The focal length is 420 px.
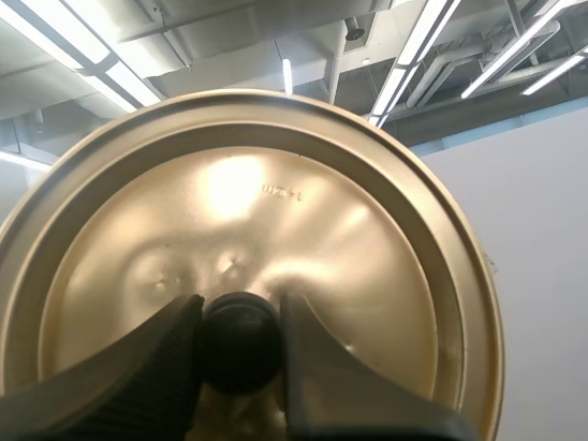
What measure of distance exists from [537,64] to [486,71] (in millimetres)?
1044

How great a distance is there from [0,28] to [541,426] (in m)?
2.358

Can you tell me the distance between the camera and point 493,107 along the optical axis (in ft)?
17.559

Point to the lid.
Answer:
[224,220]

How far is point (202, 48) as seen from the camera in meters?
2.489

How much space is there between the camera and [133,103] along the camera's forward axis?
2494mm

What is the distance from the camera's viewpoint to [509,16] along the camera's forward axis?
420.7 cm

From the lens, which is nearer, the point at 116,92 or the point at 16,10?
the point at 16,10

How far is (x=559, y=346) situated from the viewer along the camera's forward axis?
52.8 centimetres

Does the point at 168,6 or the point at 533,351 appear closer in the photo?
the point at 533,351

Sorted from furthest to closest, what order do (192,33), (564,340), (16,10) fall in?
1. (192,33)
2. (16,10)
3. (564,340)

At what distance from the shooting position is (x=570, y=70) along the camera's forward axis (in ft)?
16.942

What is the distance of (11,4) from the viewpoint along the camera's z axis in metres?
1.440

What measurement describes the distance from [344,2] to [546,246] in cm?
226.6

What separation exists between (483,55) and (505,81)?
66.3cm

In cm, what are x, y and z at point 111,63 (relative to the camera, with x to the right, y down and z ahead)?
(-92.2, -79.0, 205.0)

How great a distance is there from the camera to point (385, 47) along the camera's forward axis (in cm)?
428.6

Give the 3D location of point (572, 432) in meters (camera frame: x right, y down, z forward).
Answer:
(0.343, 0.262, 0.524)
